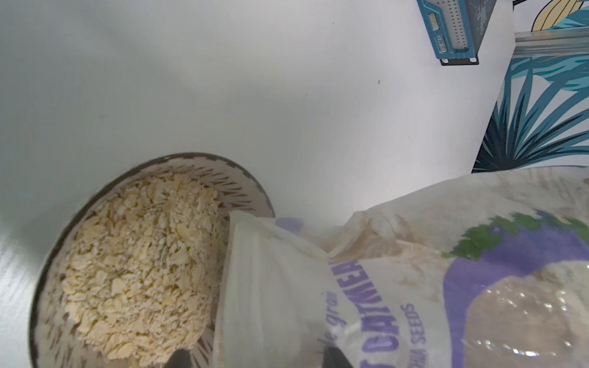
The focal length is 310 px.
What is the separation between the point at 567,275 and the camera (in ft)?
0.383

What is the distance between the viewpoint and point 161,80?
0.522 ft

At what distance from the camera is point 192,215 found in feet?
0.481

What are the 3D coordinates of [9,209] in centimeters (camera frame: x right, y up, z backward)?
(-12.4, -1.1, -12.0)

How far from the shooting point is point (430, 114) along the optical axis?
45.6cm

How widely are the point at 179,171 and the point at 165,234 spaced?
28 mm

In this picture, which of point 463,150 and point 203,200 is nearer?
point 203,200

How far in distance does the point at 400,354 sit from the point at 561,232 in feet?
0.241

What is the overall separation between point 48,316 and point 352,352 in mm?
105

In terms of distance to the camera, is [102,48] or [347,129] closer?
[102,48]

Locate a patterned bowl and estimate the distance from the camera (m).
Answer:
[51,351], 0.101 m

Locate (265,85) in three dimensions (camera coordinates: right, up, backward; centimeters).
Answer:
(-2.2, 6.4, -21.6)

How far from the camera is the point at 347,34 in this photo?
0.277 metres

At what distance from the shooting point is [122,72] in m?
0.143

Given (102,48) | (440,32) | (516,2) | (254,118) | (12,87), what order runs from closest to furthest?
(12,87), (102,48), (254,118), (440,32), (516,2)

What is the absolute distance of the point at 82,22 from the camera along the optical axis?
127 mm

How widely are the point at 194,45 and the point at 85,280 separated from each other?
0.126 meters

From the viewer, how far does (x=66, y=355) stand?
0.368 feet
